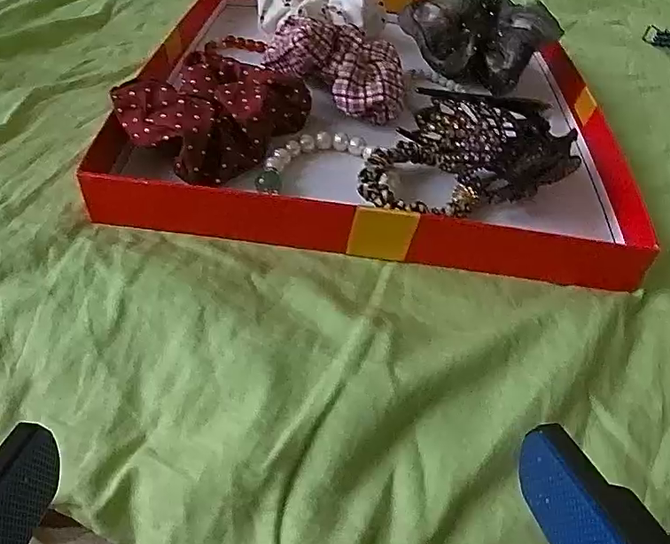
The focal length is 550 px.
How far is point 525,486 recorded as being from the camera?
0.355 feet

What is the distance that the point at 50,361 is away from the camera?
0.186 metres

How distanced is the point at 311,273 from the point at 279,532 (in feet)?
0.343

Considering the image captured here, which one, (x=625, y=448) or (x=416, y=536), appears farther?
(x=625, y=448)

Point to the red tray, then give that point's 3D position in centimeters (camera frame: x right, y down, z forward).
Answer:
(367, 230), at (1.3, -1.7, 22.2)

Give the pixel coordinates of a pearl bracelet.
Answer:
(321,143)

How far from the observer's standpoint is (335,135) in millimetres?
271

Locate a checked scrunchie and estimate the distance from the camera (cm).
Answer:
[340,58], 27.7 cm

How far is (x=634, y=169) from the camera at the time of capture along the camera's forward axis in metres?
0.308

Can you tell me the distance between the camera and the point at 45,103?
29.0 centimetres

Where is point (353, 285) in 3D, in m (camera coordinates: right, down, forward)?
(0.007, 0.006, 0.223)

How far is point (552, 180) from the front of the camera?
248mm

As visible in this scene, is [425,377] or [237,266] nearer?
[425,377]

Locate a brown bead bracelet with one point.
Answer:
(409, 182)

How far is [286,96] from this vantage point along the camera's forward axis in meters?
0.274

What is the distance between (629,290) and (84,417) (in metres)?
0.240

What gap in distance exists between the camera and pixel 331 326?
20.0 centimetres

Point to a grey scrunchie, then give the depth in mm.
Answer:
[482, 28], 316 mm

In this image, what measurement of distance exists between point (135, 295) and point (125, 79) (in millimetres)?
192

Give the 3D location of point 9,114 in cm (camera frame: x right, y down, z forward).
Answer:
(-19.1, -9.4, 27.2)

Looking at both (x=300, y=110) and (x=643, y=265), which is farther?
(x=300, y=110)

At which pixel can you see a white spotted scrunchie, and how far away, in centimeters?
[321, 0], 32.9 centimeters

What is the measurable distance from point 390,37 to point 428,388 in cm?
28.6
